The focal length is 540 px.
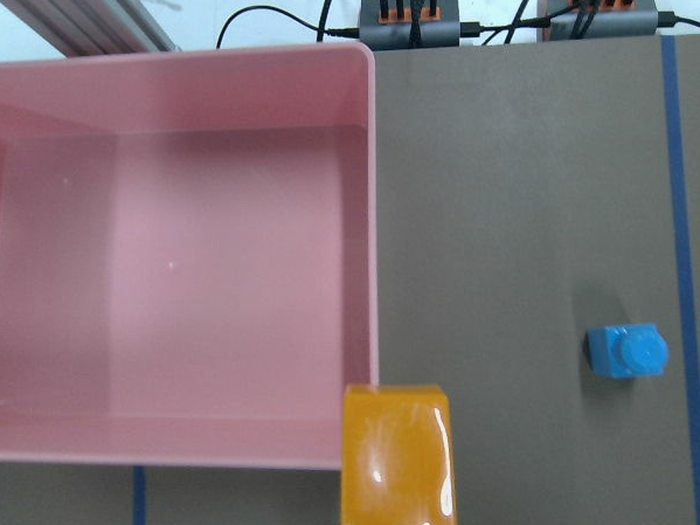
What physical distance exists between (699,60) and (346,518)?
0.426 metres

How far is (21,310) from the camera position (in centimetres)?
42.6

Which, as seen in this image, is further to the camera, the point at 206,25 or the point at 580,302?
the point at 206,25

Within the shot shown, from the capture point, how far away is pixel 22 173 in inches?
17.44

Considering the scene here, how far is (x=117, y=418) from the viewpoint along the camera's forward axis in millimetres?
402

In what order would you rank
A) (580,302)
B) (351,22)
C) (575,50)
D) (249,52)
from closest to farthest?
(249,52)
(580,302)
(575,50)
(351,22)

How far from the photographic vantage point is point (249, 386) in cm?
39.8

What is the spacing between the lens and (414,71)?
1.380 ft

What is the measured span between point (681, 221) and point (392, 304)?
21.4 centimetres

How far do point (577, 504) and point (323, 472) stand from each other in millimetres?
176

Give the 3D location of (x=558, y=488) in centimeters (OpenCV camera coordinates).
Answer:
(14.2, 15.4, 36.7)

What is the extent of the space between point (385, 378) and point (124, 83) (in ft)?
0.886

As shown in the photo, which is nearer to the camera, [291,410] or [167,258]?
[291,410]

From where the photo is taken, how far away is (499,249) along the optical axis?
1.293 feet

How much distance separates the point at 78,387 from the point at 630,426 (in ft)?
1.317

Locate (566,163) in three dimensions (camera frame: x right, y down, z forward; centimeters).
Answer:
(15.9, -7.3, 39.8)

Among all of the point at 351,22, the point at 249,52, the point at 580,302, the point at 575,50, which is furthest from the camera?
the point at 351,22

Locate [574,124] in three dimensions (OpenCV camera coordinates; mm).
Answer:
(167, -103, 401)

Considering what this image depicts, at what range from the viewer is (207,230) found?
41.9 centimetres

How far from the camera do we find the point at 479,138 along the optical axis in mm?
407

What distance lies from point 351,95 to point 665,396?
299 millimetres

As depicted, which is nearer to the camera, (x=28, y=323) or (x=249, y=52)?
(x=249, y=52)

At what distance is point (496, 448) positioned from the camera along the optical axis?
375mm
